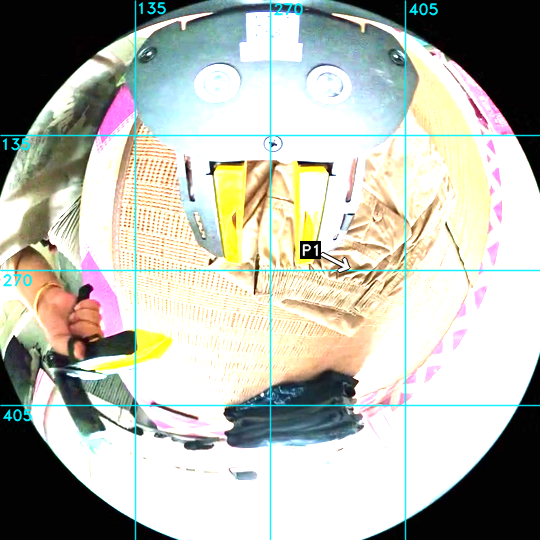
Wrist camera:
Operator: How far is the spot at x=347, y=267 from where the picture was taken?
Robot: Depth: 21 inches.
